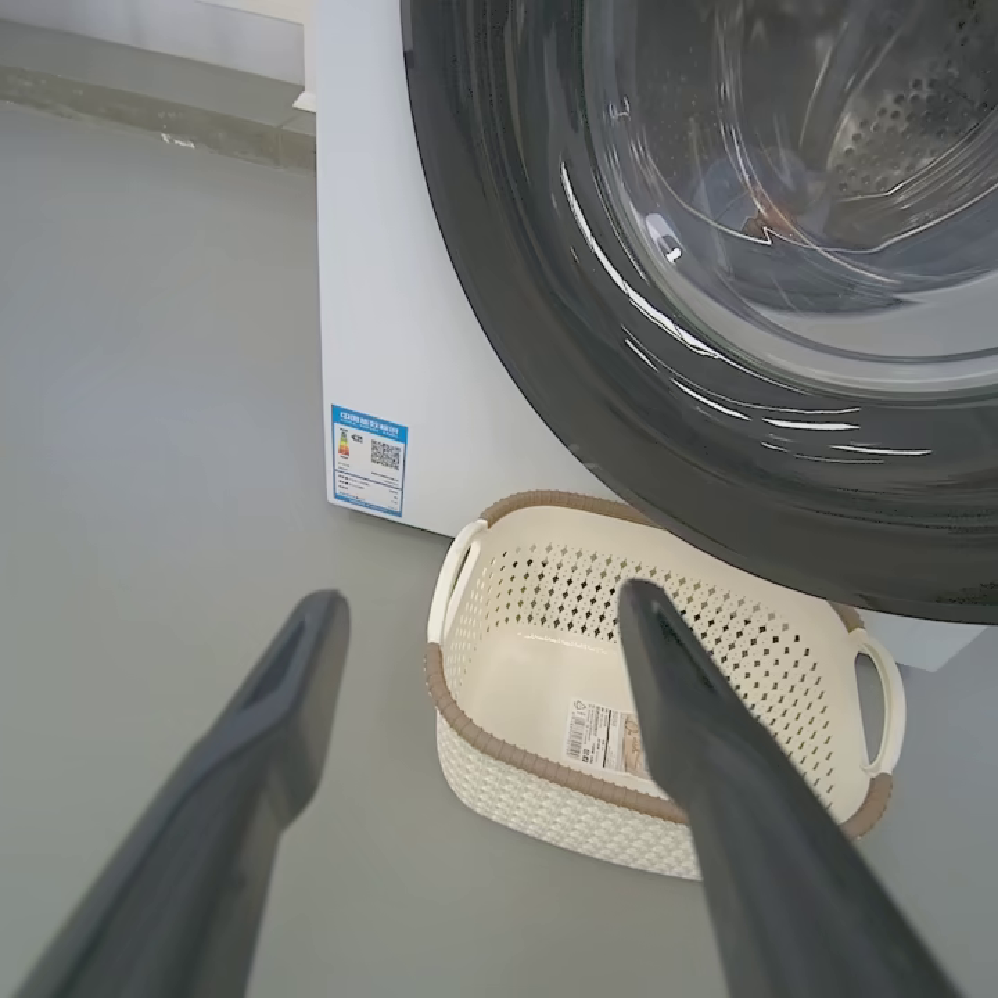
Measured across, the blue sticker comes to 6.3 cm.
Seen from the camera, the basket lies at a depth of 54.6 cm.
